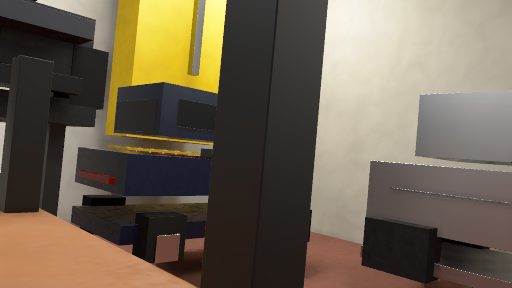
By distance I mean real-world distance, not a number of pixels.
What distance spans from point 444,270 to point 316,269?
1.368 m

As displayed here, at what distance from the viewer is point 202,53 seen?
517.6cm

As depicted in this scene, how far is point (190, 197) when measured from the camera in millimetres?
6207

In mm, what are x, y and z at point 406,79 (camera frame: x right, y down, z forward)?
(1840, -789, 5020)

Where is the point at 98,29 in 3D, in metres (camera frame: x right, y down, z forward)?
(-1.968, -1.430, 5.128)

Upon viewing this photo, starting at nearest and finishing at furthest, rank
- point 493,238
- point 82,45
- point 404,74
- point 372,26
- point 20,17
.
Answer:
point 20,17
point 82,45
point 493,238
point 404,74
point 372,26

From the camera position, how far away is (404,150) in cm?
496.4

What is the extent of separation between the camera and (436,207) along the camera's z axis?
280.7 cm

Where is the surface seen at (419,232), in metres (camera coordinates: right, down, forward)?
(1.094, 0.592, 2.746)

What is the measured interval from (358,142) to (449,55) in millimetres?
1505

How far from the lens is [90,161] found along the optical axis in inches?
121.31

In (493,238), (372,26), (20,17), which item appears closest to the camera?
(20,17)

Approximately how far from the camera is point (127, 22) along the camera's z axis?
4.731 meters

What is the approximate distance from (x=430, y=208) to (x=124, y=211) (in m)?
2.270

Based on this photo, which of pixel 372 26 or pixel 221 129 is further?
pixel 372 26

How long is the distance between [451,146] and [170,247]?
6.728 ft

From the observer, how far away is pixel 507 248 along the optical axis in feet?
8.156

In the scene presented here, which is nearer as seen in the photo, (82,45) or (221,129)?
(221,129)

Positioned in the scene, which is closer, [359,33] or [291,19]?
[291,19]

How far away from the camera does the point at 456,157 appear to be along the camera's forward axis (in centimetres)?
282.6

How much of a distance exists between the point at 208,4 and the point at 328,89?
2.018 m

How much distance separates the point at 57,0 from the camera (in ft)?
15.686

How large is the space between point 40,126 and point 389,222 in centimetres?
250.6
